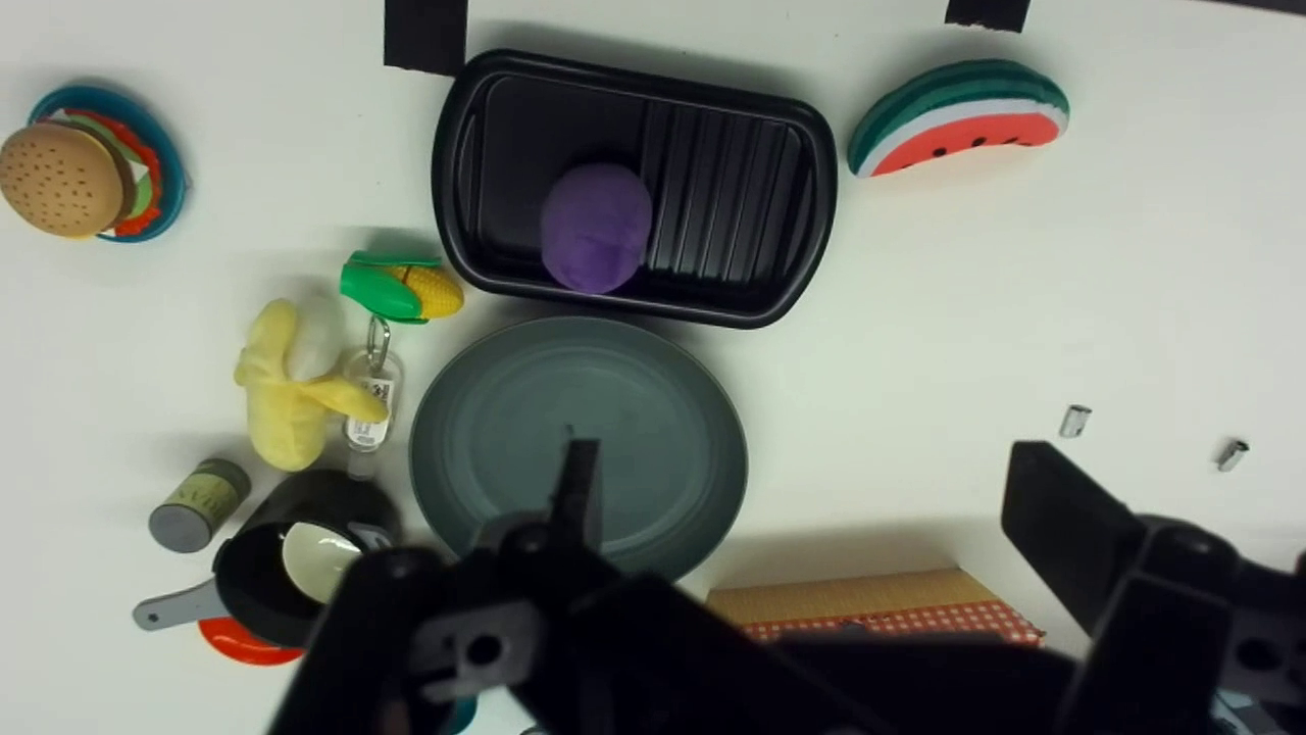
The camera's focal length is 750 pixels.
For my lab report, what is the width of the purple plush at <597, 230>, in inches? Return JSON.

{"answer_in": 2.7}

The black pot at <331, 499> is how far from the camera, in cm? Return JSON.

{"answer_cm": 55.1}

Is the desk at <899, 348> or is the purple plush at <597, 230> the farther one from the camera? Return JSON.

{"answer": "desk"}

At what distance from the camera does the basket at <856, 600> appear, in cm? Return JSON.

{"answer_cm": 60.4}

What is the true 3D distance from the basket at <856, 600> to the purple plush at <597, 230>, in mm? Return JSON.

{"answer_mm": 368}

